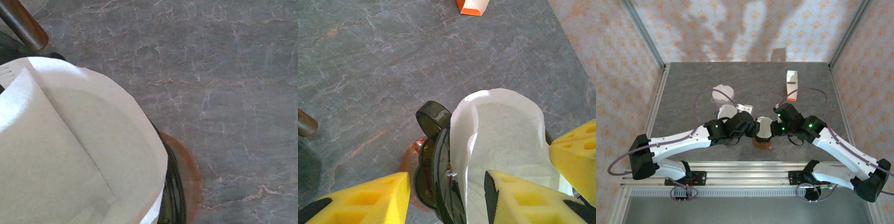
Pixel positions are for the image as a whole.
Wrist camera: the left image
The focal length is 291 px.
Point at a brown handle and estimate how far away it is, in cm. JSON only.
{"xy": [13, 13], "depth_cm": 24.1}
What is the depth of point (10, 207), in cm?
13.5
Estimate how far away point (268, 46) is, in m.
0.244
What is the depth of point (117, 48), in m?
0.284
